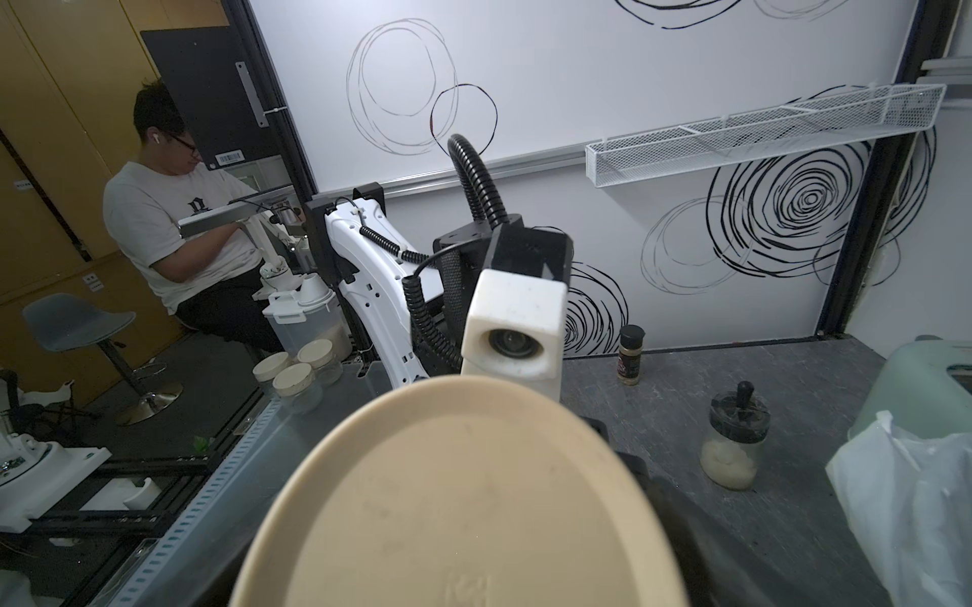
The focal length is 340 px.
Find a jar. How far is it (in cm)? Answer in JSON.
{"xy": [295, 384], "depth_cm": 70.8}
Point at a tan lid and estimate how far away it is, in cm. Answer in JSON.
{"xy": [275, 363], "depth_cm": 78.0}
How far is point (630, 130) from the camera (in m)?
0.590
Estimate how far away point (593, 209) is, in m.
0.662
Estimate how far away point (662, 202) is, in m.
0.643
